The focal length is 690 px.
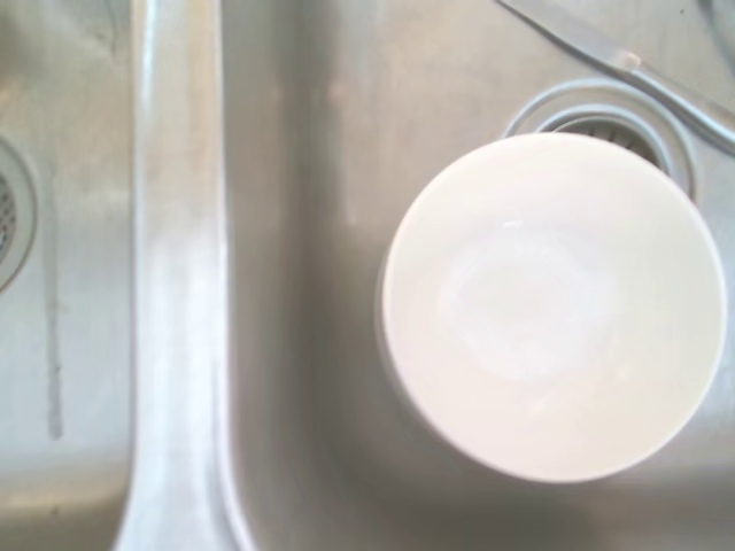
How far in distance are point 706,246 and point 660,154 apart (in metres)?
0.123

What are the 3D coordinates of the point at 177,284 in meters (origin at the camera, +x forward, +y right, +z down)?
(0.215, -0.062, 0.001)

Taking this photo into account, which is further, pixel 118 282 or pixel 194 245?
pixel 118 282

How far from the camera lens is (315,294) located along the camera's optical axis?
393 millimetres

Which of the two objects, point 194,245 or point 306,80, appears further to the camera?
point 306,80

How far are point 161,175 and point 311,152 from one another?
0.182 metres

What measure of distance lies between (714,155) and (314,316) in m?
0.256

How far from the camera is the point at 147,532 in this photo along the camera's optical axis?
206mm

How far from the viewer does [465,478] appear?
0.401 metres

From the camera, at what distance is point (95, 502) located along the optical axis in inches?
15.69

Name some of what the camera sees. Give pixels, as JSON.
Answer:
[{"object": "white bowl", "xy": [554, 303]}]

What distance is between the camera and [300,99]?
0.386 m

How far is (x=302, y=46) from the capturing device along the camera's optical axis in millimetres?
390

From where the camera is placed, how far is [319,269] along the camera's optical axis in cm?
39.5

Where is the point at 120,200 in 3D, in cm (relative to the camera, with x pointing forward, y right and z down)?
(41.7, -15.5, -4.8)

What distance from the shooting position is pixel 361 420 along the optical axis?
1.307ft

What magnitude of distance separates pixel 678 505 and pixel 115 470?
0.317 m
